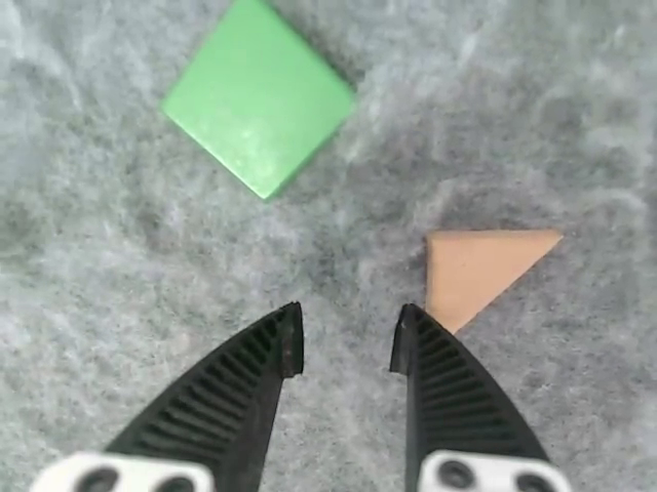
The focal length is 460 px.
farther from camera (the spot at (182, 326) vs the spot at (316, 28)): the spot at (182, 326)
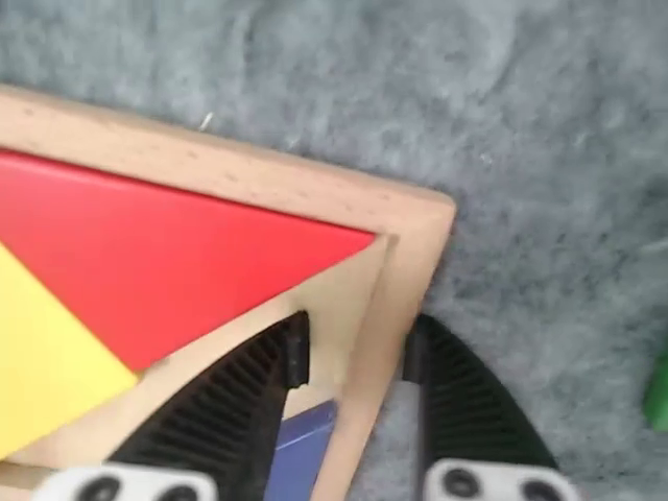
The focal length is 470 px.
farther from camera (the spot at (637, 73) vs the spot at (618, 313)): the spot at (618, 313)
